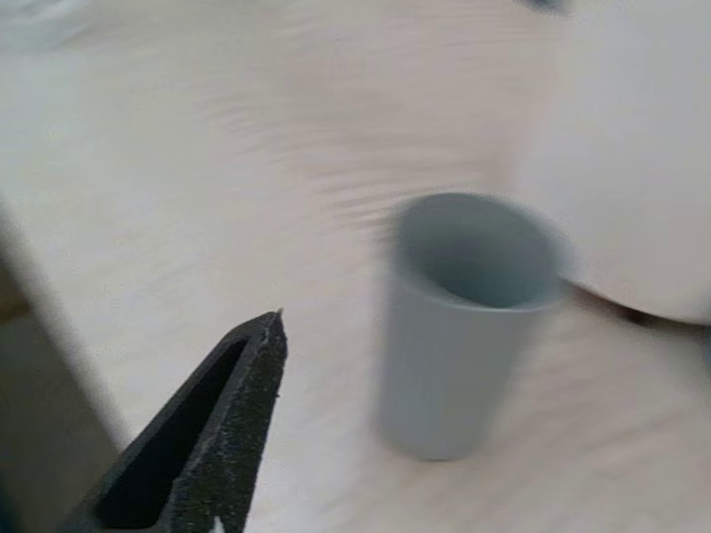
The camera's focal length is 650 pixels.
**Quick check: width of the grey cup (m)?**
0.060

**I need the length of the grey cup. Answer in m.**
0.127

